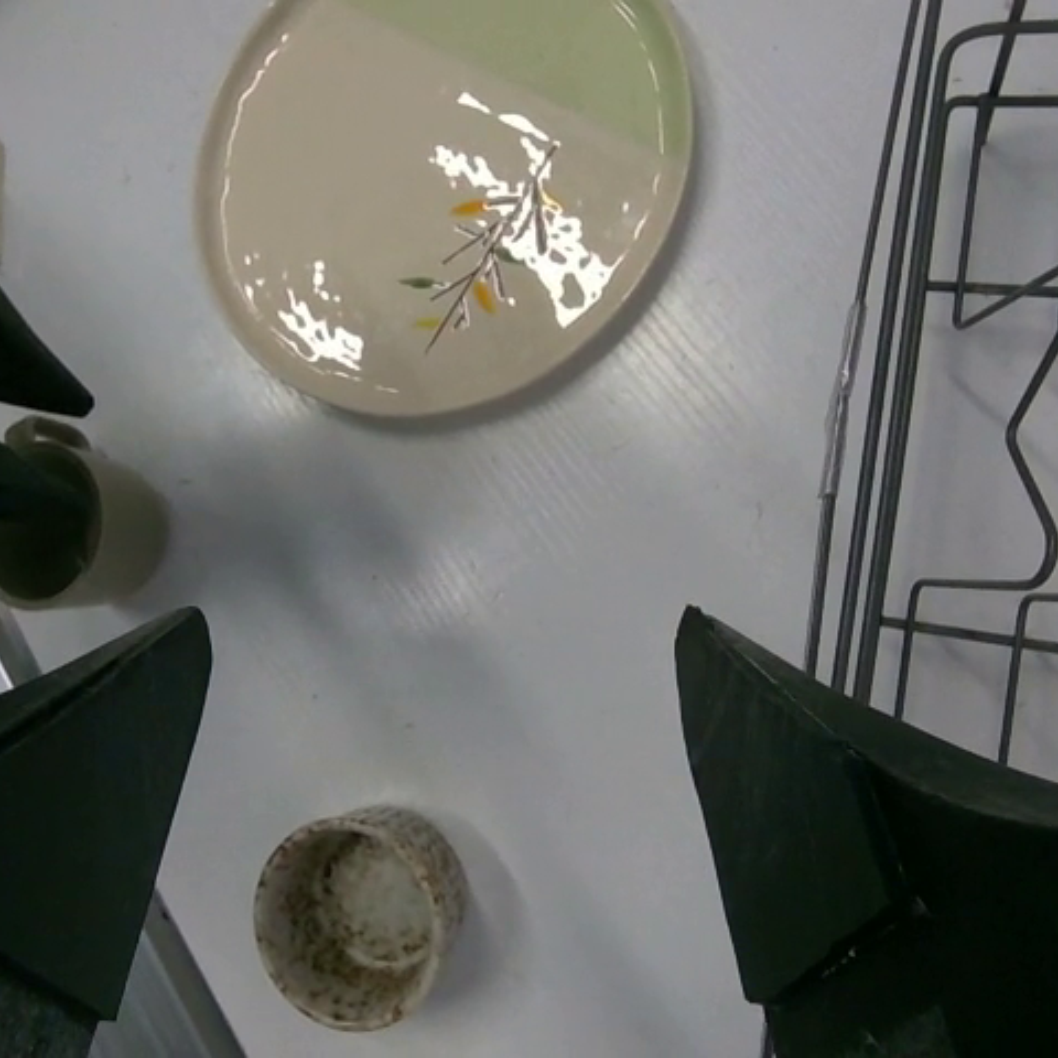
- Is the small speckled bowl's width under 0.03 m?
- no
- How far off is the sprig from whoever took this picture?
- 0.337 m
- From where this photo was taken, how far away is the small speckled bowl?
- 0.332 m
